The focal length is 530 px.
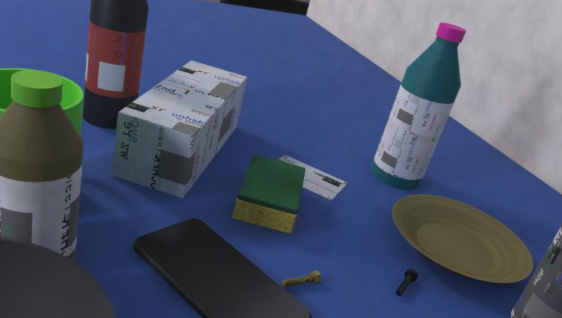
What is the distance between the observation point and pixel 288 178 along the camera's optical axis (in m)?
0.54

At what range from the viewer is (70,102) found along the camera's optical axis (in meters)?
0.46

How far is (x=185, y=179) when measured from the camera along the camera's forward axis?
509 mm

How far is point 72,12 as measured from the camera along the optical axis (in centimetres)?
96.2

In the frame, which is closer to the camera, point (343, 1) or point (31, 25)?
point (31, 25)

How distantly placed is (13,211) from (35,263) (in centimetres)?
3.9

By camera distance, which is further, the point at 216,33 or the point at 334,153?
the point at 216,33

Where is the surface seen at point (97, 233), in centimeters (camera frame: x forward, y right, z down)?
(44.3, -15.3, 6.3)

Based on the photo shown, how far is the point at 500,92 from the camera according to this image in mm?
857

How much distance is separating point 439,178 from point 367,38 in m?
0.56

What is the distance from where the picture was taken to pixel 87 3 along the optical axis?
1037 millimetres

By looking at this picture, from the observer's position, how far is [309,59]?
3.461 feet

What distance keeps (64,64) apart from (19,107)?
44.4cm

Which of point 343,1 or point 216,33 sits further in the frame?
point 343,1

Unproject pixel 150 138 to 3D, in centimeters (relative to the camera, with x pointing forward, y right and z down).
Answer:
(49.7, -12.3, -1.9)

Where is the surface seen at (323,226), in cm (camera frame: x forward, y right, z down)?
(53.4, 4.3, 6.9)

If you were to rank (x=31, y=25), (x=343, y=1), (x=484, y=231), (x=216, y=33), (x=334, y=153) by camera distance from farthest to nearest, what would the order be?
1. (x=343, y=1)
2. (x=216, y=33)
3. (x=31, y=25)
4. (x=334, y=153)
5. (x=484, y=231)

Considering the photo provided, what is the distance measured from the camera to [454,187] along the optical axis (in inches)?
27.10

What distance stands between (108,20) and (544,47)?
0.62 metres

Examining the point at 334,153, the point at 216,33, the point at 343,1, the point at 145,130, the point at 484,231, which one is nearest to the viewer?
the point at 145,130

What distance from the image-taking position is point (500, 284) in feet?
1.70

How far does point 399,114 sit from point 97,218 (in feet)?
1.16

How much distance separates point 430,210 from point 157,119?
1.031 ft
